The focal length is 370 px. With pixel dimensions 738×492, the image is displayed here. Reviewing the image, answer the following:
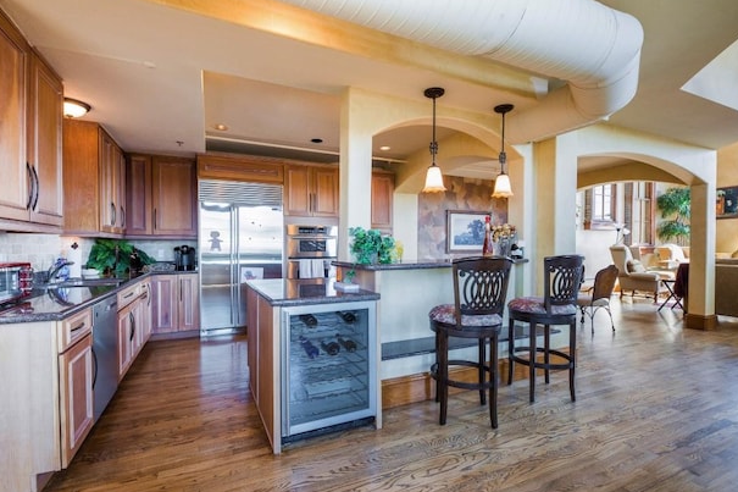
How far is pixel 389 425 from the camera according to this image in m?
2.44

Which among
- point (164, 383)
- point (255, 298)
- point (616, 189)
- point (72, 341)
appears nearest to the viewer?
point (72, 341)

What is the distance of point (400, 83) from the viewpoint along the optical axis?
2753 millimetres

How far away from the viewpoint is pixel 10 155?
77.9 inches

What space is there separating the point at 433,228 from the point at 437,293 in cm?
365

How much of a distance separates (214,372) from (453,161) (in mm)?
3793

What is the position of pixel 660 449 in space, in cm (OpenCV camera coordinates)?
(173, 121, 214)

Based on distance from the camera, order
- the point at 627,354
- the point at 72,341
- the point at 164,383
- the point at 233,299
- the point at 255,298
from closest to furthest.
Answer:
the point at 72,341
the point at 255,298
the point at 164,383
the point at 627,354
the point at 233,299

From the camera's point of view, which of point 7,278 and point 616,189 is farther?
point 616,189

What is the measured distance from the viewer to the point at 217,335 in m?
4.82

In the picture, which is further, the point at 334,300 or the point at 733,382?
the point at 733,382

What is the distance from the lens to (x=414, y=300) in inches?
121

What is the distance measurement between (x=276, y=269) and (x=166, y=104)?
8.17 ft

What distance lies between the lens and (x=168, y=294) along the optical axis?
459 centimetres

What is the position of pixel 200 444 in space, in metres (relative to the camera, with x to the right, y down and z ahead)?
(-1.02, 1.21, 2.20)

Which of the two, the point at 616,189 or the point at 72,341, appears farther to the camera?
the point at 616,189

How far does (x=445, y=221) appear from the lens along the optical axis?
6832 mm

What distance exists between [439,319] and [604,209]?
938 centimetres

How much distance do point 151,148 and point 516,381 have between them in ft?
15.8

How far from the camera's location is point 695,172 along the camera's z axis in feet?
16.7

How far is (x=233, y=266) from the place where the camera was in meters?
4.80

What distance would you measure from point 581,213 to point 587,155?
6144mm

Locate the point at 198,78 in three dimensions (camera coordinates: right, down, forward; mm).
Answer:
(-1219, -1191, 2629)
